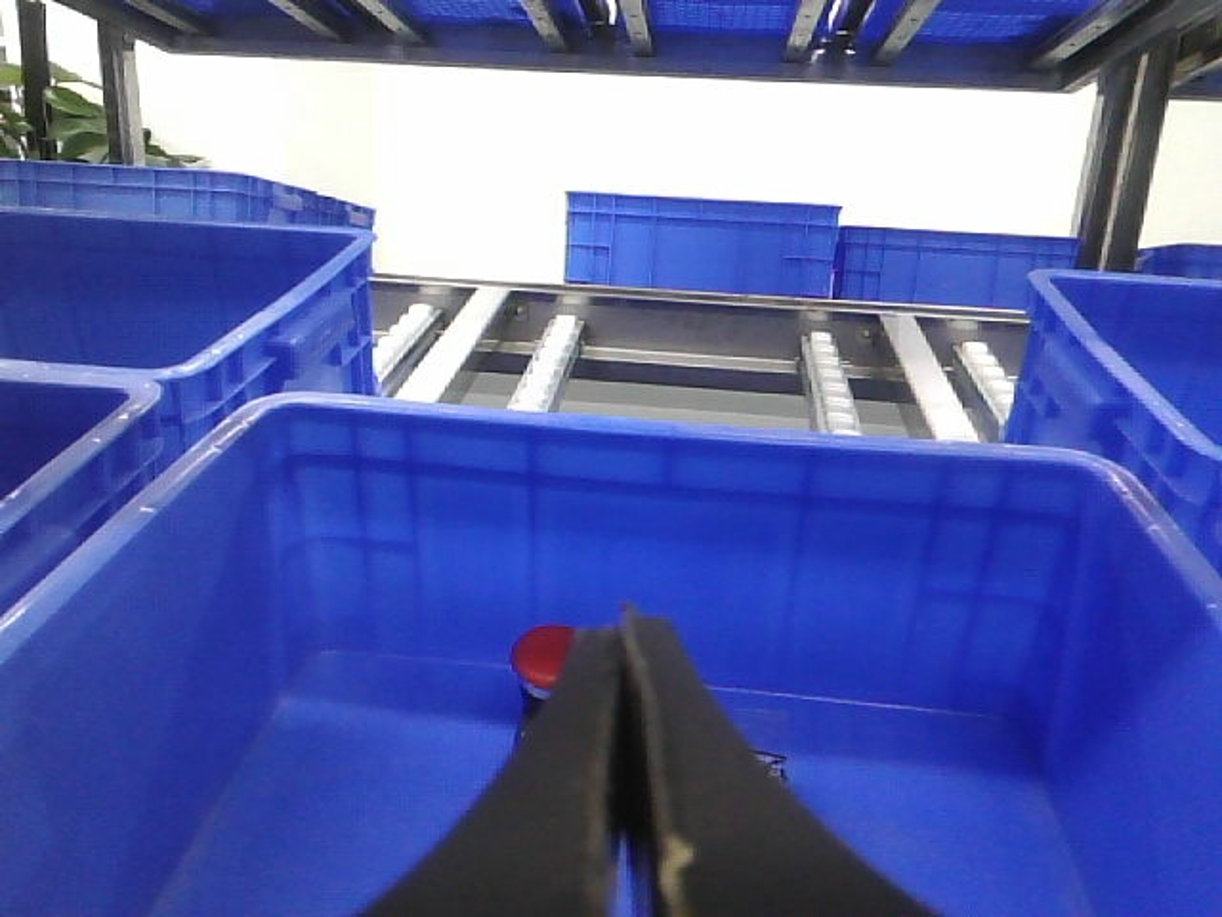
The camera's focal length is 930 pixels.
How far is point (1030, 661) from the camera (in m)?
0.467
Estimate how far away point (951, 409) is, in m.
0.753
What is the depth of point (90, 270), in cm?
78.5
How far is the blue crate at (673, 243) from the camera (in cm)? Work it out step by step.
Actual size ≈ 35.9 cm
Opposite edges: (568, 237), (833, 251)
Apparent size = sqrt((833 - 568)^2 + (251 - 237)^2) = 265 px
Depth = focal length * actual size / apparent size = 930 * 35.9 / 265 = 126.0 cm
